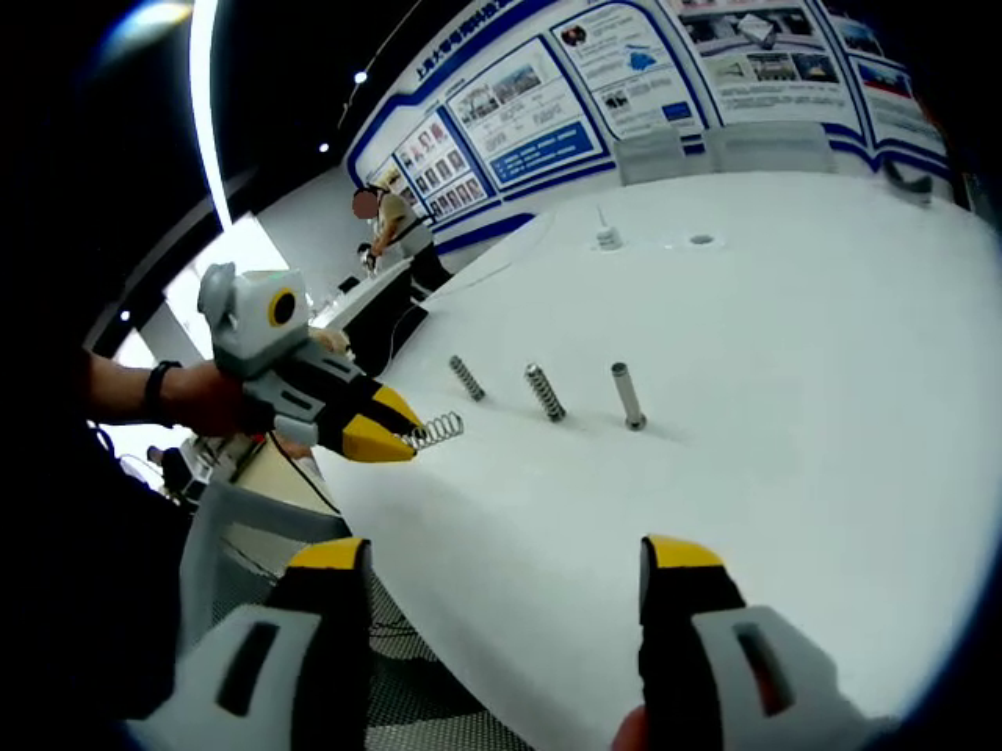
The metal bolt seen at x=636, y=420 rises 56 mm from the table.
